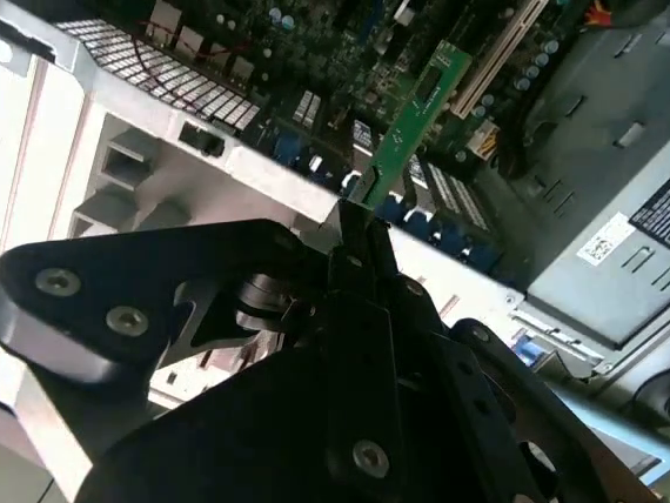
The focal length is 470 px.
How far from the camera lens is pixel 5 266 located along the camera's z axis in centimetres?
7.1

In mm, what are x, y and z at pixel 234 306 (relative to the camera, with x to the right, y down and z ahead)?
(-24, 13, 110)

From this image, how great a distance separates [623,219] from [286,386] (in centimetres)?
20.2

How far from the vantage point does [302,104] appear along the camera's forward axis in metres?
0.29

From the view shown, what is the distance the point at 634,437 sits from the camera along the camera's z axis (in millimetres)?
476

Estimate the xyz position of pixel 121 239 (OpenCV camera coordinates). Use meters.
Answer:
(-0.041, -0.002, 0.089)

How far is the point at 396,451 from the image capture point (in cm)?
6.8

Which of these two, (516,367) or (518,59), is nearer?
(516,367)

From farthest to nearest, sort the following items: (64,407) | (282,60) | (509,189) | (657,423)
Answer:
(657,423), (282,60), (509,189), (64,407)

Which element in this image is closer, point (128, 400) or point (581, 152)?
point (128, 400)

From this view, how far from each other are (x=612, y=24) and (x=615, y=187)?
111 millimetres

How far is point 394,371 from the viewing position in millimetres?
85

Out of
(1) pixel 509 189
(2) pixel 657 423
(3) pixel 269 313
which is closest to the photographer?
(3) pixel 269 313

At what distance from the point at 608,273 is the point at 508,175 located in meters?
0.09

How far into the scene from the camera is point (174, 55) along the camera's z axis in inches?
11.59

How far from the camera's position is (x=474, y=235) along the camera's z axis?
265 mm

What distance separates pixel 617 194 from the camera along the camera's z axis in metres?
0.21

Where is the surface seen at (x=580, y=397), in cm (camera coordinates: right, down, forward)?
(24.6, 14.7, 46.6)

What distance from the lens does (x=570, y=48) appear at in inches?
12.22

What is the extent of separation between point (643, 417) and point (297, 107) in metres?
0.48

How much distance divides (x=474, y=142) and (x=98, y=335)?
31.5 centimetres

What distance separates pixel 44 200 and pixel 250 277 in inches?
15.33

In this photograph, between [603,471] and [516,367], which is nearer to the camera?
[603,471]
